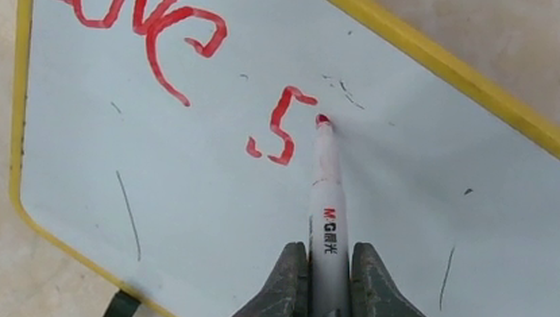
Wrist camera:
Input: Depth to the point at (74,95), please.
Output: I'd say 23.8 cm.
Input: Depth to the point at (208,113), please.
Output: I'd say 21.2 cm.
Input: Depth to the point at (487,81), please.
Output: I'd say 15.8 cm.
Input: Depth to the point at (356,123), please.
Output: I'd say 18.4 cm.
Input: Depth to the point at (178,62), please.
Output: I'd say 20.2 cm.
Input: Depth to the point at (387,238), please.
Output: I'd say 20.8 cm.
